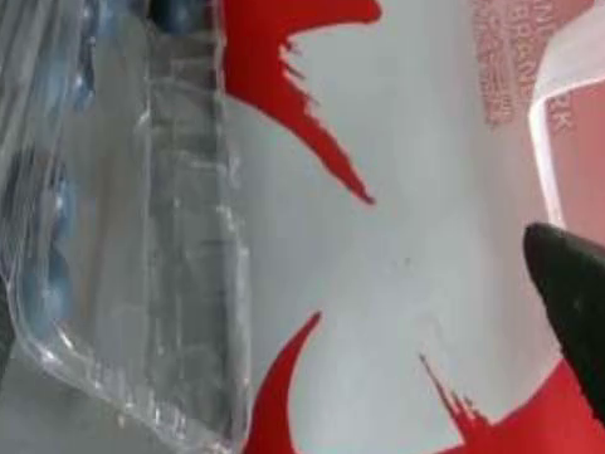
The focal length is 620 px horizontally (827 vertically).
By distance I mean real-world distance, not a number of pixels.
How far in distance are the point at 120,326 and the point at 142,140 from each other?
0.063 m

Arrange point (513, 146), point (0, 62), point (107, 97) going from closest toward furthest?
point (0, 62)
point (107, 97)
point (513, 146)

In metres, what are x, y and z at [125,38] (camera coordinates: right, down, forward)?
(-0.072, -0.058, 0.239)

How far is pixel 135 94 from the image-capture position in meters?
0.245

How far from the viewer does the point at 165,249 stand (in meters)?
0.257

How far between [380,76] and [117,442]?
0.183m

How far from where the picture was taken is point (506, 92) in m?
0.286

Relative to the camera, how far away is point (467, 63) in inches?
11.62

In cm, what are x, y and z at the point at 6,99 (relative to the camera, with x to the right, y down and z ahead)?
(-8.1, -2.6, 15.7)

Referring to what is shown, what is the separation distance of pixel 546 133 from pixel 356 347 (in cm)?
10.8

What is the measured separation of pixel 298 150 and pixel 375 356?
8.5 centimetres

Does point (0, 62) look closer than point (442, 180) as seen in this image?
Yes

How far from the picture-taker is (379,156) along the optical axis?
300 mm

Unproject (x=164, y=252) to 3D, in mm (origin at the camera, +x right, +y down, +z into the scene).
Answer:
(-59, 8, 255)

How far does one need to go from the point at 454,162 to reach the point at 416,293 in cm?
4.8

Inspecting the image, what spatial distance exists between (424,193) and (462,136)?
2.5 cm

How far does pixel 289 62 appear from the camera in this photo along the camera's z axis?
0.323 meters

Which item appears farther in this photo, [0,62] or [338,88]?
[338,88]

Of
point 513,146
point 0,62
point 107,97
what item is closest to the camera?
point 0,62

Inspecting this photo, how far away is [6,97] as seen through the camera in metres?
0.157

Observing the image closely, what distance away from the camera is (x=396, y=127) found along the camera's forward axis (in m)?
0.300

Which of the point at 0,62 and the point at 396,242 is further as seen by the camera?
the point at 396,242

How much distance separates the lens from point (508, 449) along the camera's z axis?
274 mm
